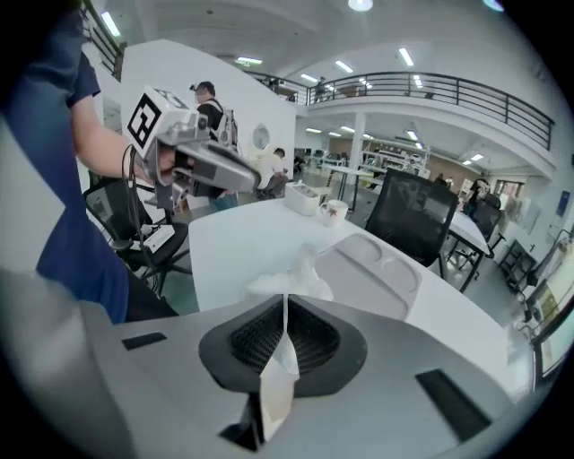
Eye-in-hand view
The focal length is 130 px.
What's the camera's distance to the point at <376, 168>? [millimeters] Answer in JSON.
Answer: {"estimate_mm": 3727}
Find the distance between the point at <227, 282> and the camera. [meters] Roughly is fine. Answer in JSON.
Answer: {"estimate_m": 0.30}
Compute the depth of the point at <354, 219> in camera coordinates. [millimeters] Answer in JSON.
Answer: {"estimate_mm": 2351}
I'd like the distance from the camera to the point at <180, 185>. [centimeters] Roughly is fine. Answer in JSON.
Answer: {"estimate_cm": 17}
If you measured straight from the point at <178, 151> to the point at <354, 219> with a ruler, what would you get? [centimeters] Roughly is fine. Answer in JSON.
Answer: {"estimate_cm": 263}
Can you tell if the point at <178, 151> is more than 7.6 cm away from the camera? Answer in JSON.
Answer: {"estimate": true}
